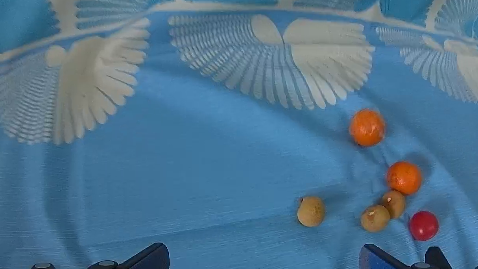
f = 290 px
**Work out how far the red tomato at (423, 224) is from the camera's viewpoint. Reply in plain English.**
The red tomato at (423, 224) appears at a camera distance of 0.253m.

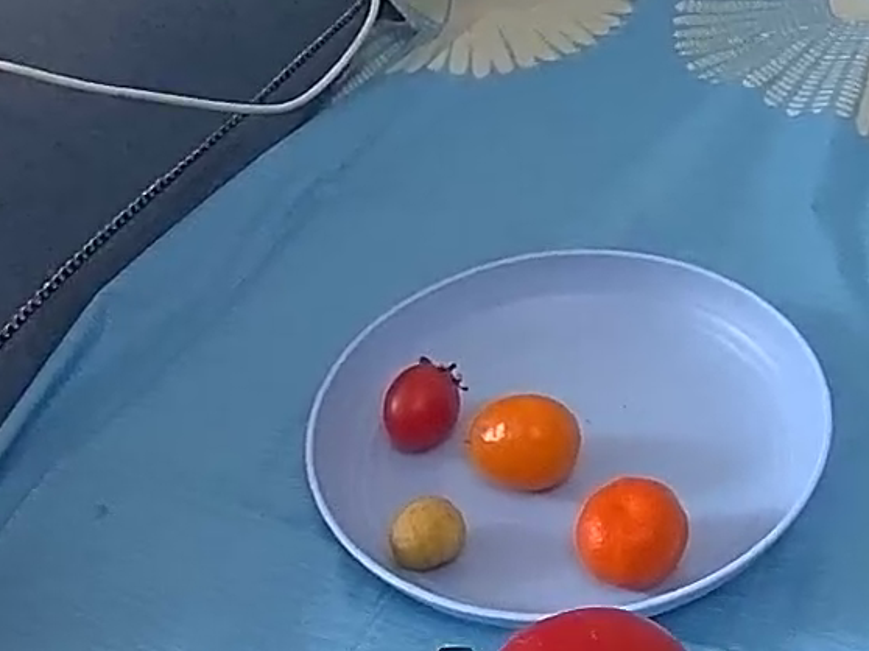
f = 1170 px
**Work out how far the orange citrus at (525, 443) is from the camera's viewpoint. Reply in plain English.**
The orange citrus at (525, 443) appears at a camera distance of 0.411m.

